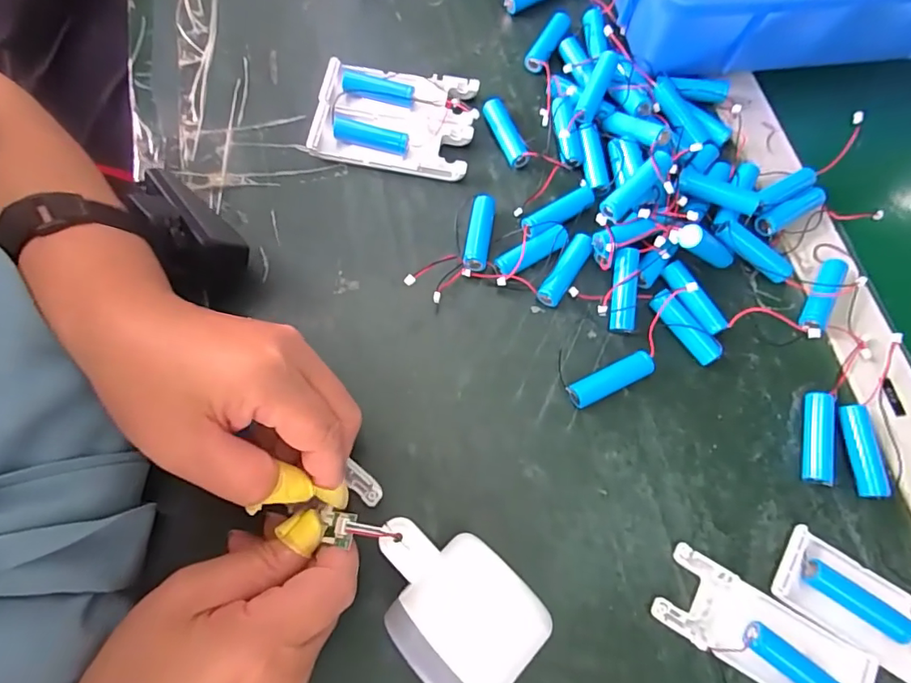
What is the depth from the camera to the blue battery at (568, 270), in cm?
31.9
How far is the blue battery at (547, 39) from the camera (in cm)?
38.4
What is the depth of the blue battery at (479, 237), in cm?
32.4
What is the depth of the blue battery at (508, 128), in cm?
35.1
